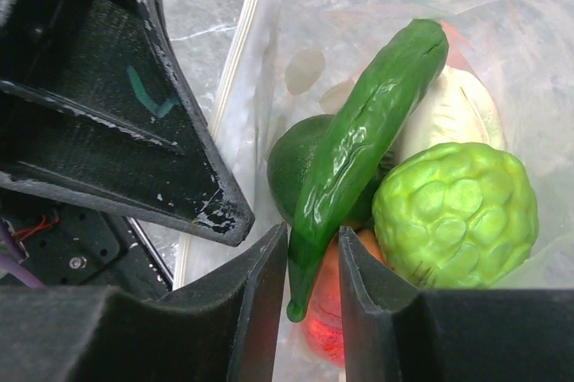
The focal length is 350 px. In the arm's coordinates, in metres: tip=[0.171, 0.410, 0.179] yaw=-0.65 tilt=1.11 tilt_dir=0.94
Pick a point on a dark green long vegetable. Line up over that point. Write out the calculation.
Dark green long vegetable: pixel (406, 65)
Where the gripper would land: (311, 232)
Gap right in the picture: about 0.038 m
Gap up in the picture: about 0.062 m
Picture right, in the arm's axes = (cos(yaw), sin(yaw)) = (cos(-0.65), sin(-0.65)) = (0.796, -0.605)
Picture up, in the arm's axes = (-sin(yaw), cos(yaw)) = (0.605, 0.796)
Move = gap right * picture right + gap up * picture up = 0.038 * (0.796, -0.605) + 0.062 * (0.605, 0.796) = (0.068, 0.026) m
Goal = tip + move = (0.171, 0.410) + (0.068, 0.026) = (0.239, 0.436) m
Length of the move = sqrt(0.068^2 + 0.026^2) = 0.073 m
Already lined up (within 0.02 m)? 0.073 >= 0.02, so no
